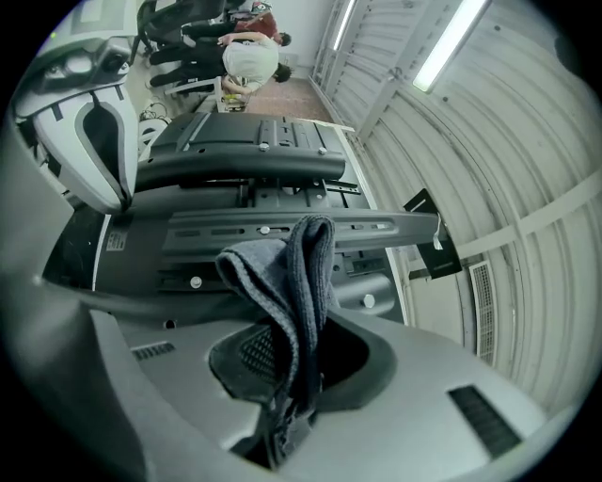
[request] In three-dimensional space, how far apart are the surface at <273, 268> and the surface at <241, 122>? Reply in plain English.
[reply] The 3D distance between the surface at <273, 268> and the surface at <241, 122> comes to 59.9 cm.
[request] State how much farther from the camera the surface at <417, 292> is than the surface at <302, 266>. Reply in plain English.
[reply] The surface at <417, 292> is more remote from the camera than the surface at <302, 266> by 99.2 cm.
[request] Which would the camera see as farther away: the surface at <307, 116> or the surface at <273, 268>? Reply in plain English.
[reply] Given the surface at <307, 116> and the surface at <273, 268>, the farther one from the lens is the surface at <307, 116>.
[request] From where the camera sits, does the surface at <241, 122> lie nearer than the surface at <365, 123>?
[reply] Yes.
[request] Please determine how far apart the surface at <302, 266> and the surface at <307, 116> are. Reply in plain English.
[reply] The vector from the surface at <302, 266> to the surface at <307, 116> has a length of 309.5 cm.
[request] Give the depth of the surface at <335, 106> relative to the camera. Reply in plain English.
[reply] The surface at <335, 106> lies at roughly 239.5 cm from the camera.
